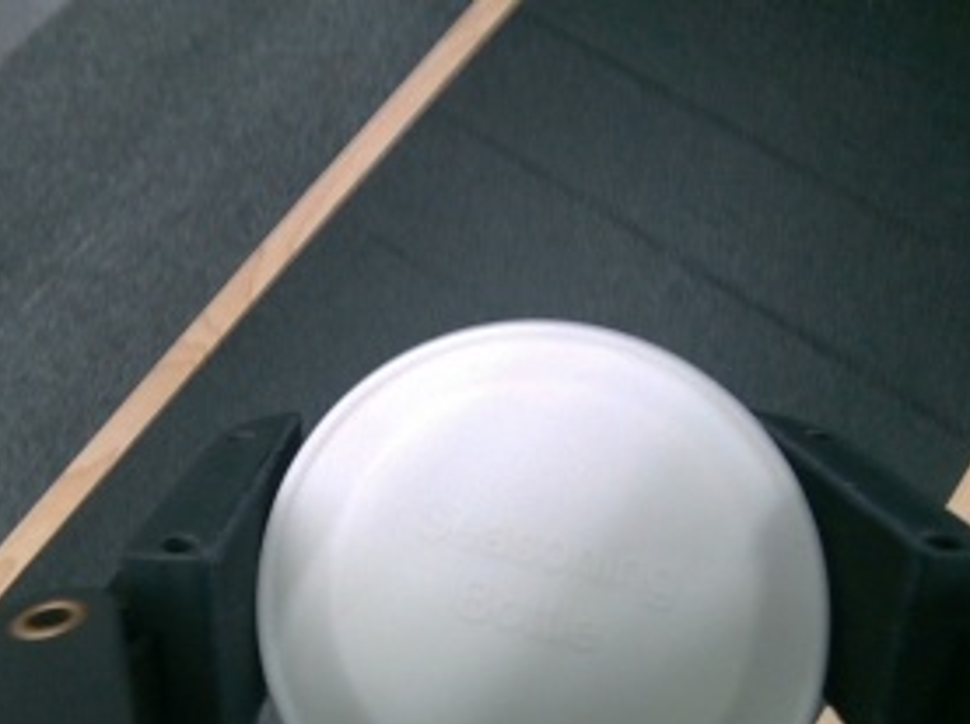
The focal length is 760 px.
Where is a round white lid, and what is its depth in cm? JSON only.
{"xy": [544, 603], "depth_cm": 8.0}
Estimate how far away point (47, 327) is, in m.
1.241
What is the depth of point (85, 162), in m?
1.339
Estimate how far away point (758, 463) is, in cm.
8.4
